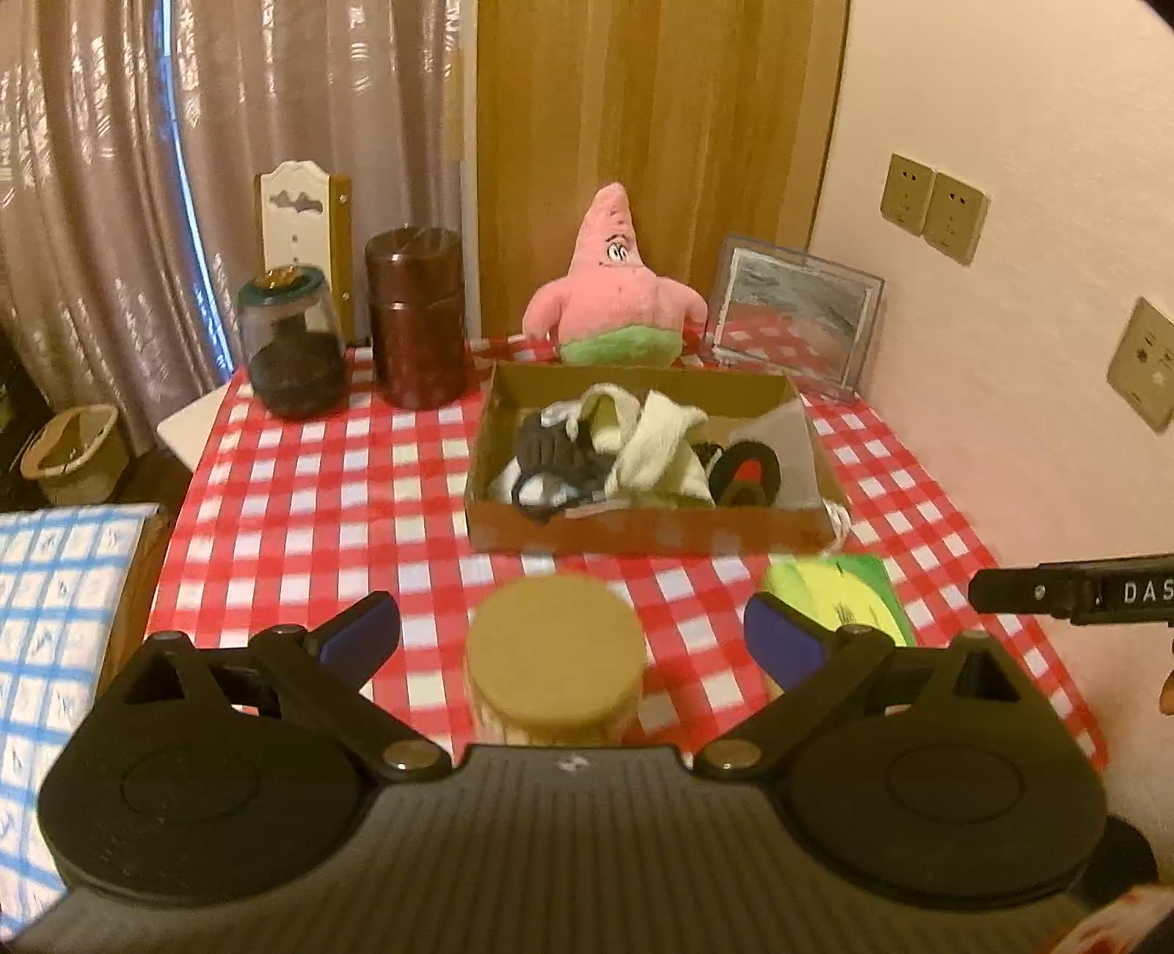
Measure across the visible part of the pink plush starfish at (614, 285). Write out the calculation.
True size ~ 15.9 cm
Edge pixels: (572, 259), (682, 328)
Size in pixels = sqrt((682 - 572)**2 + (328 - 259)**2) = 130 px
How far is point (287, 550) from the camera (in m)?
0.46
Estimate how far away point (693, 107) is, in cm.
58.7
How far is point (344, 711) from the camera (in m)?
0.07
